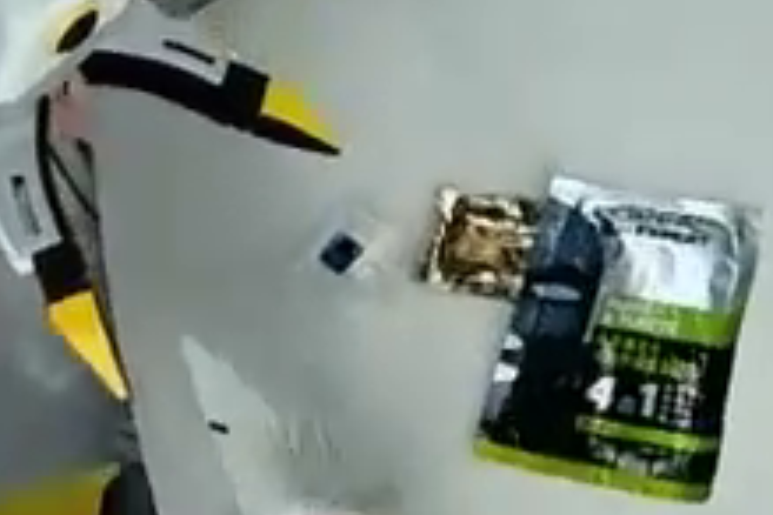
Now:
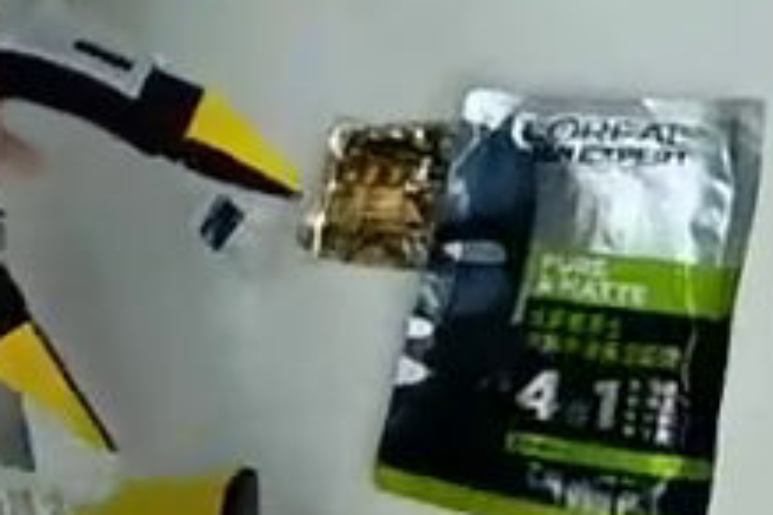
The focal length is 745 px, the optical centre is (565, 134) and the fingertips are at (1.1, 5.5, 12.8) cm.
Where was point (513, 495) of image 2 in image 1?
[577, 460]
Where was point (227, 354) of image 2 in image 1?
[347, 350]
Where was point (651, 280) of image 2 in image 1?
[681, 319]
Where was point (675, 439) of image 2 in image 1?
[694, 425]
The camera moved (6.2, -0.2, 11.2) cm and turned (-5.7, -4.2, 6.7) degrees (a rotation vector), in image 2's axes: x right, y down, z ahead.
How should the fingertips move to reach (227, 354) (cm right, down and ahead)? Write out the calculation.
Same point in image 1: (347, 350)
Lens distortion: too large to triangulate
Depth by eye: about 27.4 cm
Right of the camera: about -13.9 cm
Down from the camera: about 9.0 cm
Offset = (right, down, depth) - fingertips = (-13.9, 9.0, 27.4) - (1.1, 5.5, 12.8) = (-15.0, 3.5, 14.6) cm
Between the fingers? no
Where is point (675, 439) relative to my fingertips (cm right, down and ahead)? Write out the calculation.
Same point in image 1: (694, 425)
Lens distortion: large, but it mostly cancels out here
Corrected for the turn = (694, 425) rotated by (5.7, 4.2, -6.7) degrees = (774, 327)
Shift in y = 327 - 439 = -112 px
Pixels from centre = 327 - 134 = 193 px
Depth = (focal length * move down - pixels from centre * move ahead) / shift = (745 * (-0.2) - 193 * 11.2) / (-112) = (-149 - 2161.6) / (-112) = -2310.6 / (-112) = 20.6 cm
Right of the camera: about 3.3 cm
Down from the camera: about 9.0 cm
Offset = (right, down, depth) - fingertips = (3.3, 9.0, 20.6) - (1.1, 5.5, 12.8) = (2.2, 3.5, 7.8) cm
Between the fingers? no
